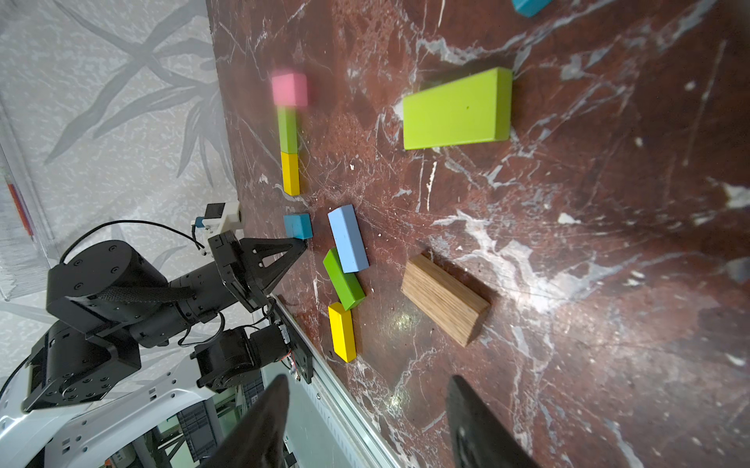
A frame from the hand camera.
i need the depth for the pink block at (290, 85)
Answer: 27.7 cm.
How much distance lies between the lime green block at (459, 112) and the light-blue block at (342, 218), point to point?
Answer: 14.3 cm.
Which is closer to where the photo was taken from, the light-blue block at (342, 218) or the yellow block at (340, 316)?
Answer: The light-blue block.
